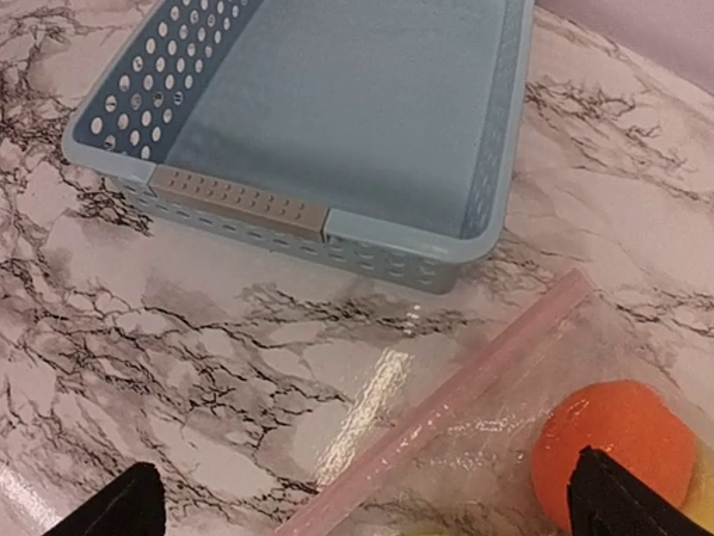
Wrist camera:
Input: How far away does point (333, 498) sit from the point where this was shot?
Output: 8.6 inches
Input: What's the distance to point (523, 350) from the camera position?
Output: 9.6 inches
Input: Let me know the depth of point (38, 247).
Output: 10.8 inches
